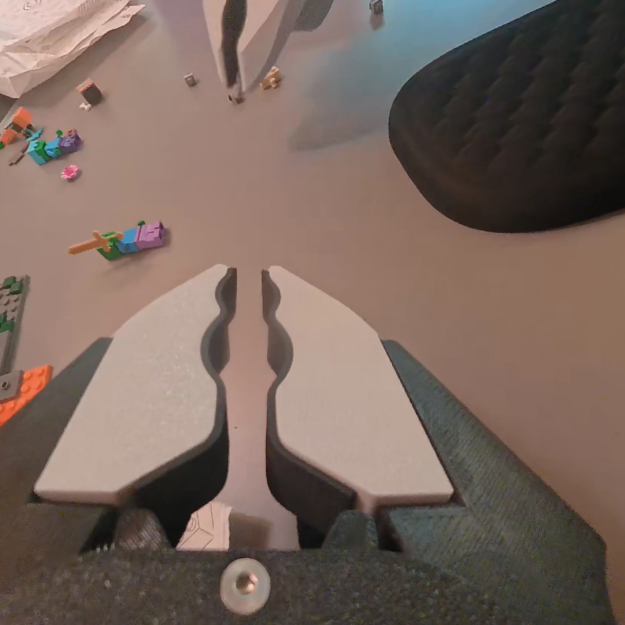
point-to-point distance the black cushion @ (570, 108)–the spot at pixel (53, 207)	33.3 centimeters
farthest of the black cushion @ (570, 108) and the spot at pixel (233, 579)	the black cushion @ (570, 108)
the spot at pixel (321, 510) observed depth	7.1 centimeters
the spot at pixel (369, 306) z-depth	19.6 centimeters
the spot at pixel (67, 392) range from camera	7.4 centimeters
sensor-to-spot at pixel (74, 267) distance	26.0 centimeters
